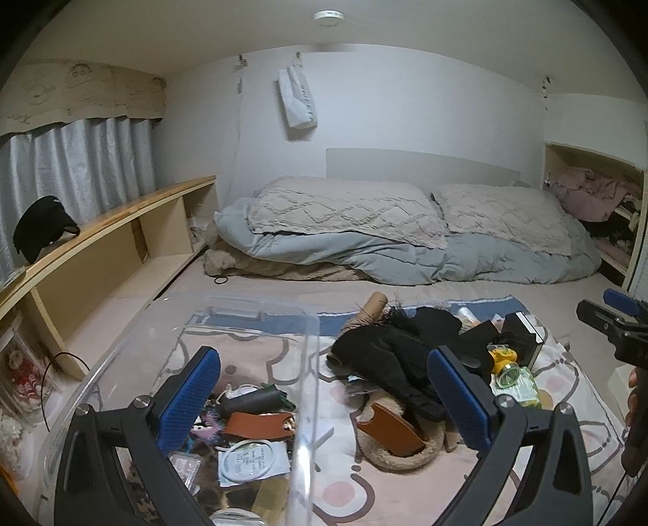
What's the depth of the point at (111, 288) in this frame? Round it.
69cm

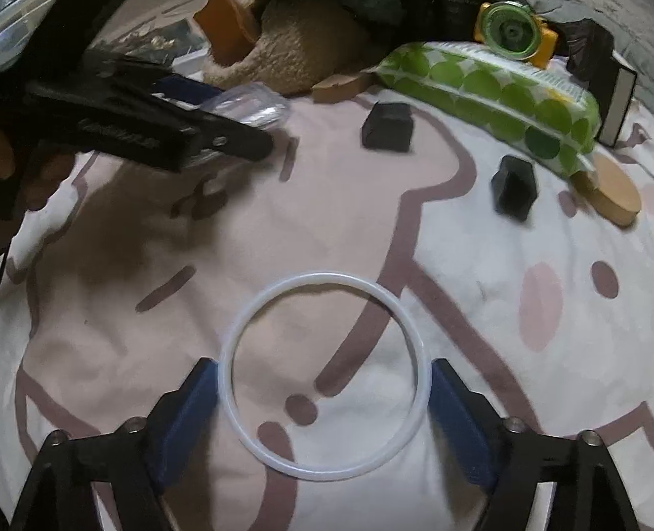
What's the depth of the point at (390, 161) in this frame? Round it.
17cm

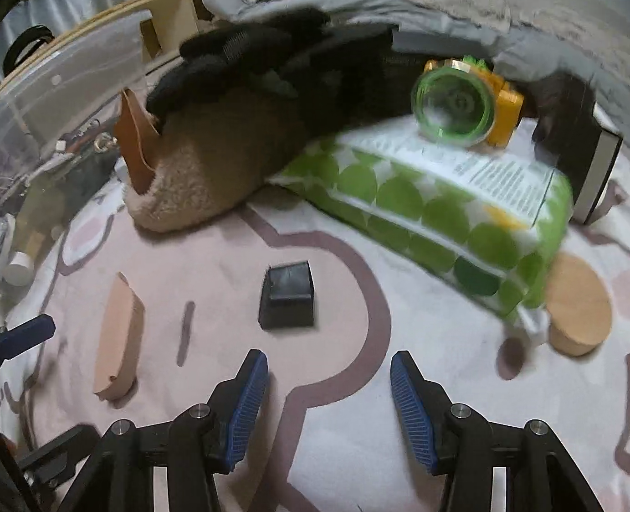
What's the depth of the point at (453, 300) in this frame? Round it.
14cm

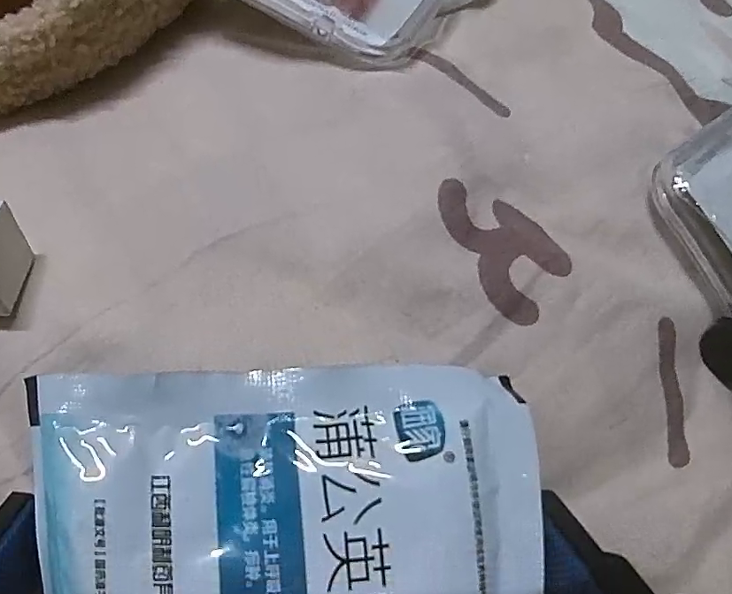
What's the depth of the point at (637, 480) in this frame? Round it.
10cm

